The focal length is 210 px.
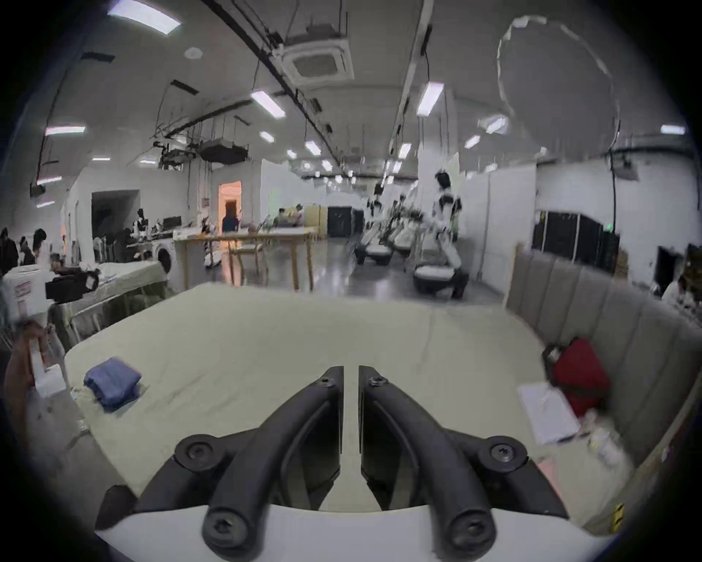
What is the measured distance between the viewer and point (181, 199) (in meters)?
5.351

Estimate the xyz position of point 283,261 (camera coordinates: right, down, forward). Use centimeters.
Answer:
(-150.4, -45.4, 442.7)

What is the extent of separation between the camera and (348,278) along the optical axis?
10.484 feet

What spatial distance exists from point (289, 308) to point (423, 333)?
2.048 ft

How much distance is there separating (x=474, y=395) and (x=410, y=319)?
0.471 m

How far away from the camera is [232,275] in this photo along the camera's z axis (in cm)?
303.6

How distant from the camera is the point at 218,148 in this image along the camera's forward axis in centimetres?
463.9

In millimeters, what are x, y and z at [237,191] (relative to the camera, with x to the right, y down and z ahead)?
(-4119, -3264, 6327)

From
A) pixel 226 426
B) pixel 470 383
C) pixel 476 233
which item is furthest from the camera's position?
pixel 476 233

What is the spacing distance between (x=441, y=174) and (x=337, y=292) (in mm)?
1972

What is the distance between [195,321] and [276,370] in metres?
0.536

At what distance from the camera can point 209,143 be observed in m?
4.391

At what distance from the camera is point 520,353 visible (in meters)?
0.570

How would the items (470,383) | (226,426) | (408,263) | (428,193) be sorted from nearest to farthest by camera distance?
(226,426)
(470,383)
(408,263)
(428,193)

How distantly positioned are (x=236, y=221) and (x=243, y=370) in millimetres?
2480

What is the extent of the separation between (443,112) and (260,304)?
22.092 feet

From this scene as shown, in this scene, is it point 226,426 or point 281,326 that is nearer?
point 226,426

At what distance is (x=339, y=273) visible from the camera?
3.439 m

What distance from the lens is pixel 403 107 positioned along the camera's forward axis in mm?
4278

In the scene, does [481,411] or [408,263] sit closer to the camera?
[481,411]

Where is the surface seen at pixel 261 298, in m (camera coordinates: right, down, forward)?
(-0.491, 0.092, 1.069)

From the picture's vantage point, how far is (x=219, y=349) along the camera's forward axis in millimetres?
601

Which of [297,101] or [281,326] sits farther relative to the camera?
[297,101]
